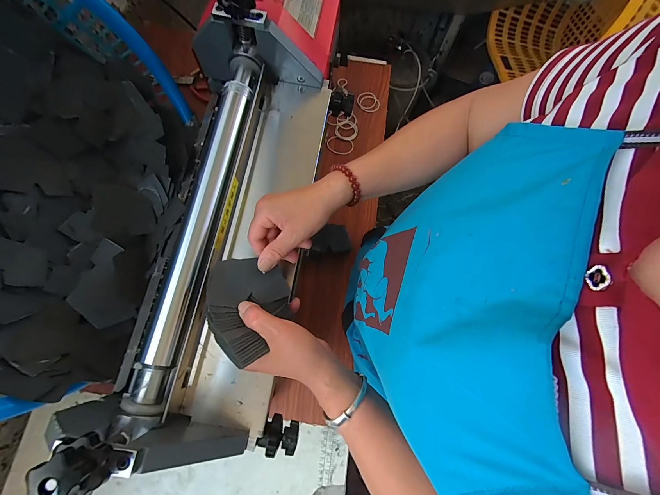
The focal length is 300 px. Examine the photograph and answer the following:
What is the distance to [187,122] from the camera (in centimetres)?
54.8

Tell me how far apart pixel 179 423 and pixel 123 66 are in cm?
53.1

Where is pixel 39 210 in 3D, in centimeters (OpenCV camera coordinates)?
(-40.6, -5.2, 41.7)

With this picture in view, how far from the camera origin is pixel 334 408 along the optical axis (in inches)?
11.62

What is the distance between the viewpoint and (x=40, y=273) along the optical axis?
41.0cm

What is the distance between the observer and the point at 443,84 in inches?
55.08

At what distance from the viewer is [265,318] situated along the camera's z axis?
0.295m

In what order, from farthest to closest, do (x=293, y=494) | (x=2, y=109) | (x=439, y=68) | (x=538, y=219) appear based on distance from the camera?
(x=439, y=68) > (x=293, y=494) > (x=2, y=109) > (x=538, y=219)

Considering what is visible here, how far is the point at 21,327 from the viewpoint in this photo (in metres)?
0.389

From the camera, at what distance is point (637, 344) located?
0.402 ft

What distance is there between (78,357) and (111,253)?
0.149m

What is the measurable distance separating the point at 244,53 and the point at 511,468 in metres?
0.531

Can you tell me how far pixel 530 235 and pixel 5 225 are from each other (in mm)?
584

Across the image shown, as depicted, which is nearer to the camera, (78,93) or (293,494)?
(78,93)

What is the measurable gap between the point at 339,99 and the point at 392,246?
1.031 ft

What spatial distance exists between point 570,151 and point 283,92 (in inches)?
16.84

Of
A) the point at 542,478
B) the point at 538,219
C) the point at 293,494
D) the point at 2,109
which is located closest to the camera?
the point at 542,478

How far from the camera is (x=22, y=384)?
1.212ft

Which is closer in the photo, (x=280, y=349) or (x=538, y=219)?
(x=538, y=219)

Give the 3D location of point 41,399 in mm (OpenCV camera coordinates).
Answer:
(-351, 185, 362)

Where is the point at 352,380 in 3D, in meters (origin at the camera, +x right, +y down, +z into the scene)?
(0.023, 0.140, 0.315)

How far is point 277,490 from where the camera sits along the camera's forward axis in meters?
0.500
